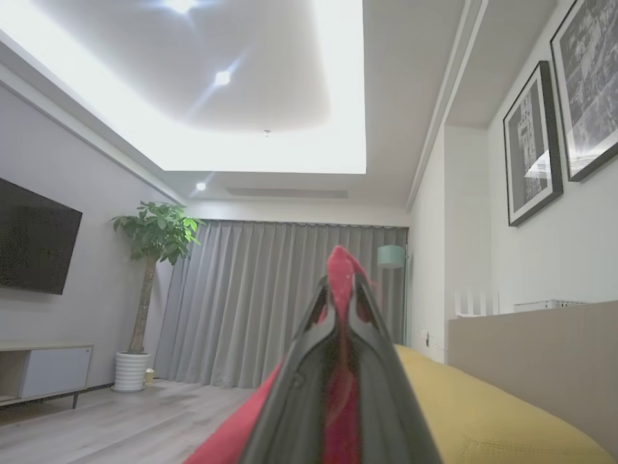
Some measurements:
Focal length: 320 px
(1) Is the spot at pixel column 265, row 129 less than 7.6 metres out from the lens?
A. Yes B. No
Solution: A. Yes
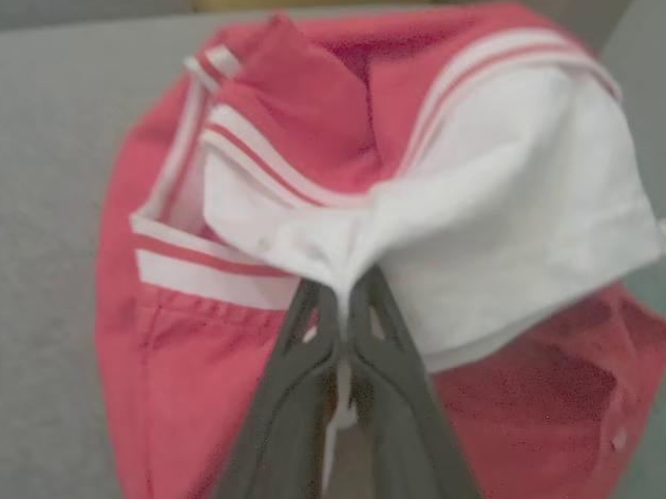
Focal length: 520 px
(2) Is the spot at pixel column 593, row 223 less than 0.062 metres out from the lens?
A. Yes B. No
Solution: B. No
